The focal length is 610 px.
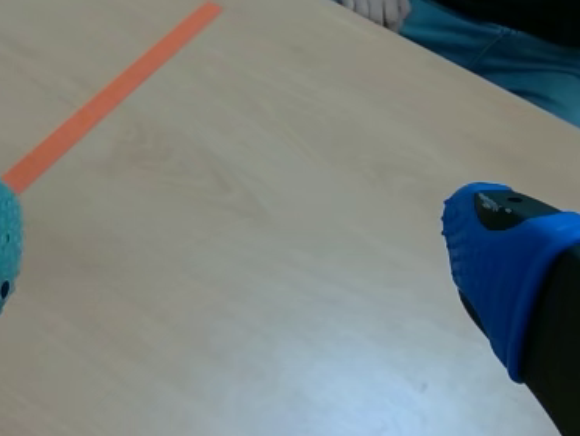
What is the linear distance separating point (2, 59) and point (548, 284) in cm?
50.8

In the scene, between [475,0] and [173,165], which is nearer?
[173,165]

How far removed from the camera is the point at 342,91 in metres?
0.575

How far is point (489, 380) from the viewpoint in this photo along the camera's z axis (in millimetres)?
432

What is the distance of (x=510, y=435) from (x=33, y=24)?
0.504 m

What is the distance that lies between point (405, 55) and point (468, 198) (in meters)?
0.553

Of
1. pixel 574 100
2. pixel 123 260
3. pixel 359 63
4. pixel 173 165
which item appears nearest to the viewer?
pixel 123 260

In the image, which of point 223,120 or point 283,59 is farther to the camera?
point 283,59

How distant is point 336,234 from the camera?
18.67 inches

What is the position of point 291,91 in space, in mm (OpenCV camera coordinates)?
(1, -117, 558)

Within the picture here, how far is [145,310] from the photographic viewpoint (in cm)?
40.0

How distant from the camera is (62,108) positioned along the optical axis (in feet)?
1.579

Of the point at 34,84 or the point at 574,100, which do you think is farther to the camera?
the point at 574,100

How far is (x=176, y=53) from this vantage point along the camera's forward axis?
550 millimetres

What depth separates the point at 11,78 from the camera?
486 millimetres

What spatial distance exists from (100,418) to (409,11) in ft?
2.139

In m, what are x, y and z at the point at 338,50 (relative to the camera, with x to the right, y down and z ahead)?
(0.049, -0.170, 0.610)

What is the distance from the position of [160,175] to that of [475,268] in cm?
37.9

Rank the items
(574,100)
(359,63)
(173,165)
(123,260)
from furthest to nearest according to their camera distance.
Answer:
1. (574,100)
2. (359,63)
3. (173,165)
4. (123,260)

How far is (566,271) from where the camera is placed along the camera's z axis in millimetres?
90

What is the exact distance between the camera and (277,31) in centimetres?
60.3

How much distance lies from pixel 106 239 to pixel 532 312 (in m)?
0.365

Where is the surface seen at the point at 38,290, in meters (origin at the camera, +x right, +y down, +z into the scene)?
(-0.161, 0.046, 0.391)
